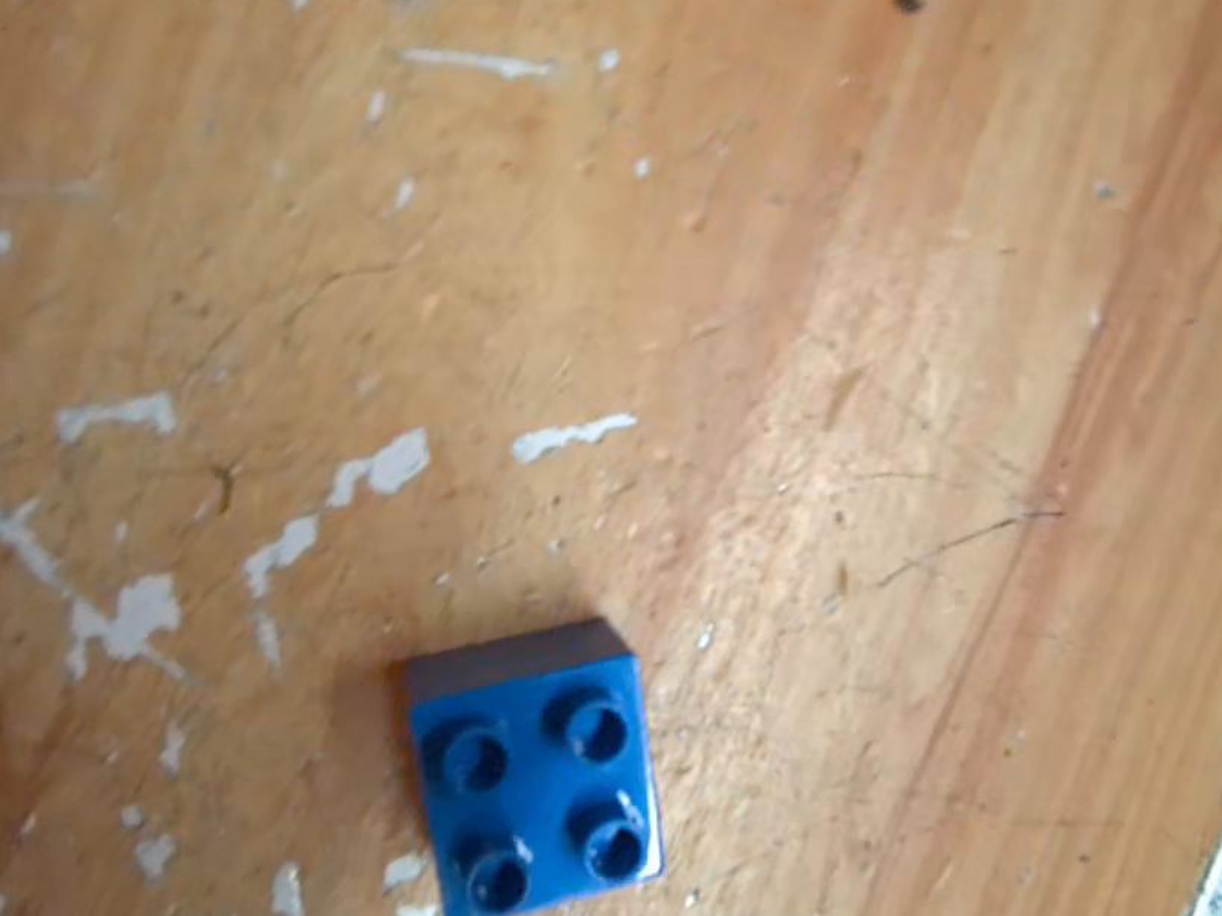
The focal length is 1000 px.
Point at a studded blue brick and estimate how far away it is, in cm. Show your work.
Pixel: (525, 707)
Edge pixels: (424, 793), (647, 752)
Size in pixels = sqrt((647 - 424)**2 + (793 - 752)**2) = 227 px
Real size ~ 3.1 cm
Depth = focal length * real size / size in pixels = 1000 * 3.1 / 227 = 13.7 cm
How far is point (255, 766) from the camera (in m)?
0.145
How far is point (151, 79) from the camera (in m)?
0.130
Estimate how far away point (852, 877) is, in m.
0.173
